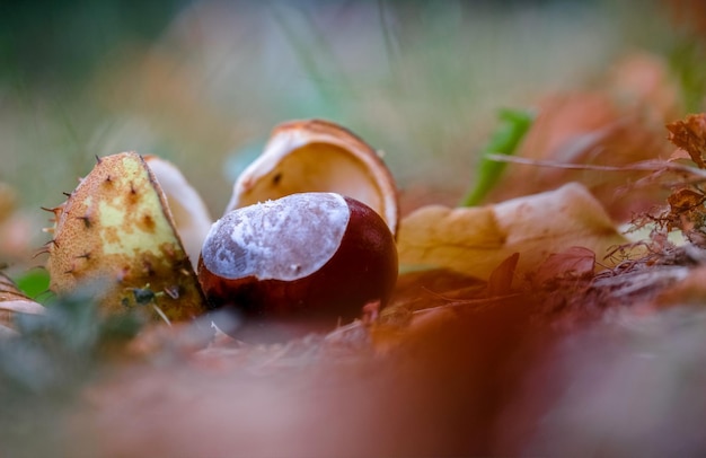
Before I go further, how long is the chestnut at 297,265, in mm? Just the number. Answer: 31
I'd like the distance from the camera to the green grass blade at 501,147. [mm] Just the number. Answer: 252
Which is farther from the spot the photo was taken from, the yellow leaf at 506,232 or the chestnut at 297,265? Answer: yellow leaf
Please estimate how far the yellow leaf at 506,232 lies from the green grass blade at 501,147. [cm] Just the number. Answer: 5.4
